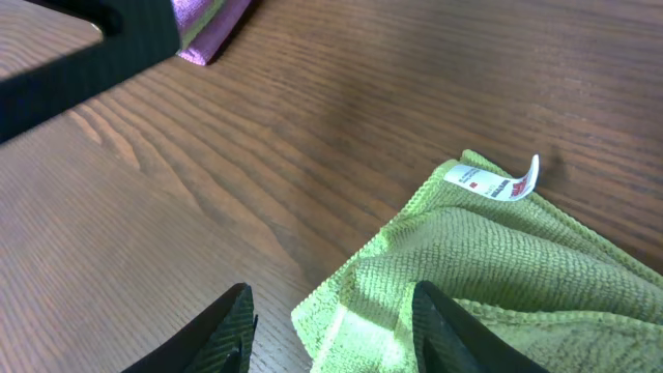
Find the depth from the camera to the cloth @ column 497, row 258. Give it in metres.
Approx. 0.112 metres.

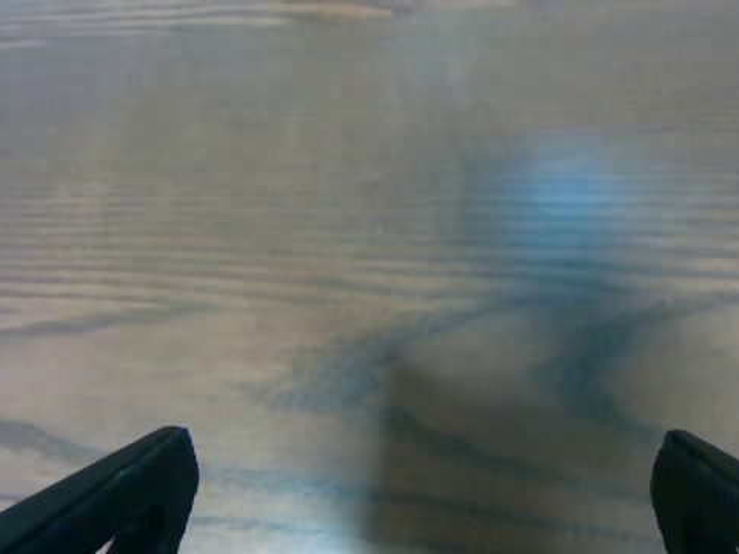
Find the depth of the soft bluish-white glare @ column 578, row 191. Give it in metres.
Approx. 0.218 metres.

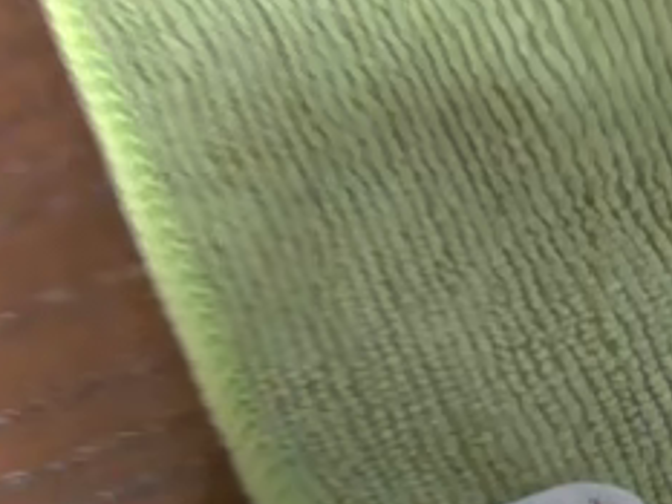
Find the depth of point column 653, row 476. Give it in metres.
Approx. 0.096 metres.

